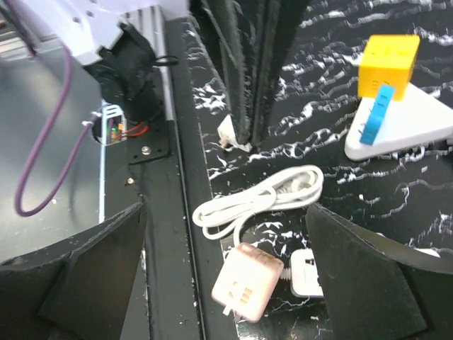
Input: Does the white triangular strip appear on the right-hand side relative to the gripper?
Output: Yes
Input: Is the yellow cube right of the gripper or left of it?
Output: Right
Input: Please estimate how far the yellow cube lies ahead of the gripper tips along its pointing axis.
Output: 24.1 centimetres
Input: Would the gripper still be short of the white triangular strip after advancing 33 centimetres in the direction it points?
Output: No
